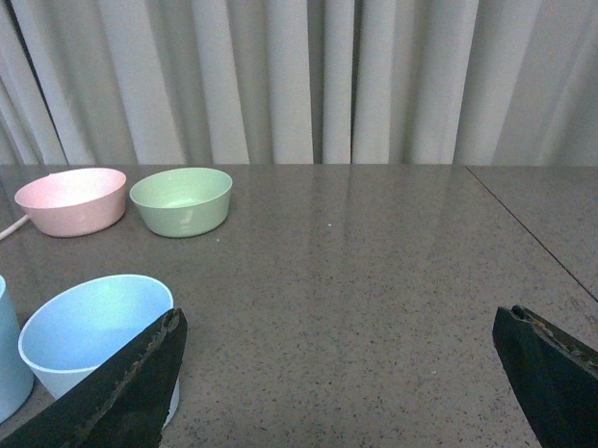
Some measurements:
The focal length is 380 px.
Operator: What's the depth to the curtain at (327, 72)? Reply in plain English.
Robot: It's 576 millimetres away.
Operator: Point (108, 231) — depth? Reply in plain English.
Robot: About 441 millimetres.
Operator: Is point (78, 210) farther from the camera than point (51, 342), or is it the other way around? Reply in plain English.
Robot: point (78, 210)
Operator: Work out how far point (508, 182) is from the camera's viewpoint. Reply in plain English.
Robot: Roughly 557 millimetres.
